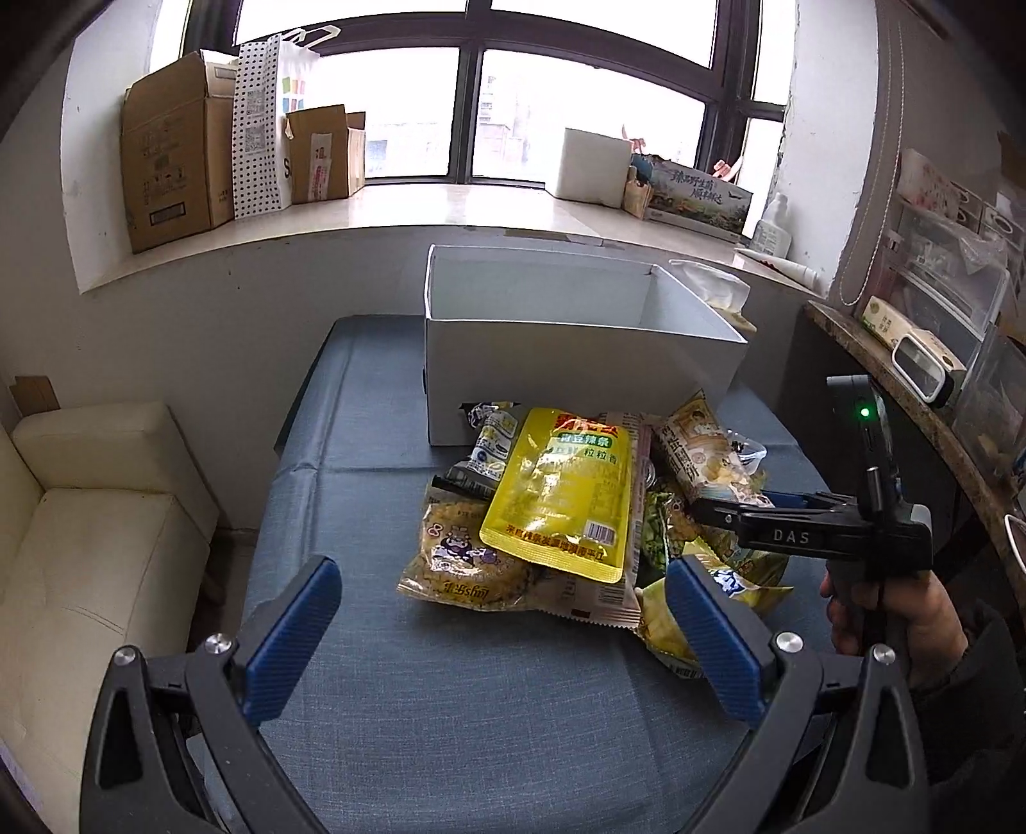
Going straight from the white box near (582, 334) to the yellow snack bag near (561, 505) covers 12.9 cm.
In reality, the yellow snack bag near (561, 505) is 8.6 cm wide.
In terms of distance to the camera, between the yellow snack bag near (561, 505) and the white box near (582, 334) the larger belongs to the white box.
